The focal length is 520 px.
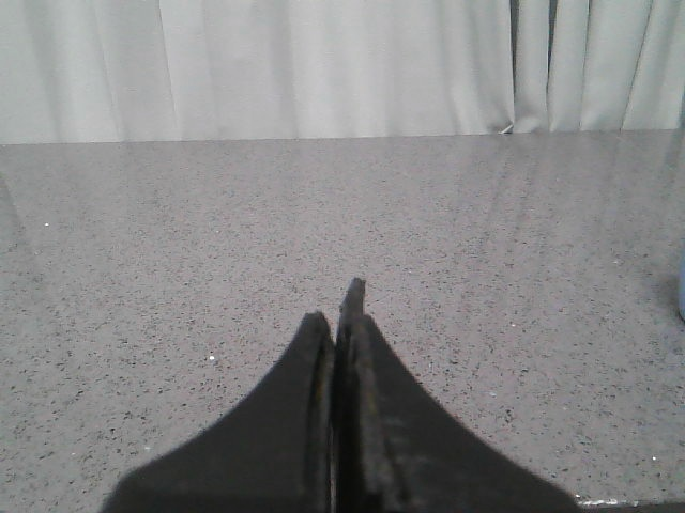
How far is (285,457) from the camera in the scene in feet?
0.210

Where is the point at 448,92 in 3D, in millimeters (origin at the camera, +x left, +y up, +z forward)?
(-165, 219, 821)

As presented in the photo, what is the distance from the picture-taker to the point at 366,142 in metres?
0.816

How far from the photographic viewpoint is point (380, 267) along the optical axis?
48.5 centimetres

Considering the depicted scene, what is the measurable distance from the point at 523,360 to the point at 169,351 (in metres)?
0.254

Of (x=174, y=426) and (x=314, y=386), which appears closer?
(x=314, y=386)

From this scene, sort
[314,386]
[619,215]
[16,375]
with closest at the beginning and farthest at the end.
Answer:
[314,386], [16,375], [619,215]

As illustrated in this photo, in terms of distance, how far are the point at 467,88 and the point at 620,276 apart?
1.469ft

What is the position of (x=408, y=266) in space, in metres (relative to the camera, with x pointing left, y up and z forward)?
(-0.060, -0.031, 0.484)

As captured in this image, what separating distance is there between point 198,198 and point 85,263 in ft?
0.546

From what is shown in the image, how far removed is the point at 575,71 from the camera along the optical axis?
31.85 inches

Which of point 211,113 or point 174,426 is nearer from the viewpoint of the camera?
point 174,426

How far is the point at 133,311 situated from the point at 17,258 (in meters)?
0.169

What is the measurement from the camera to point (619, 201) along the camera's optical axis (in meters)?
0.607

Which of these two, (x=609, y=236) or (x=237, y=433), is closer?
(x=237, y=433)

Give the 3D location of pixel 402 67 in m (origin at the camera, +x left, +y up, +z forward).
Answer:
(-0.090, 0.249, 0.794)

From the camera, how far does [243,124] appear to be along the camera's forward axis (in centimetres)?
82.2

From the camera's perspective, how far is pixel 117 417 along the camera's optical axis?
0.330 metres

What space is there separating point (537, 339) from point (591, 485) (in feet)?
0.401

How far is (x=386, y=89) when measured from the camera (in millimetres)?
810

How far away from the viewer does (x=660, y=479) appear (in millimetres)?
285

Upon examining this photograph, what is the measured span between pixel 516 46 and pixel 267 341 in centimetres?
61.5

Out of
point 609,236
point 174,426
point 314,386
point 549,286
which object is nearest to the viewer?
point 314,386
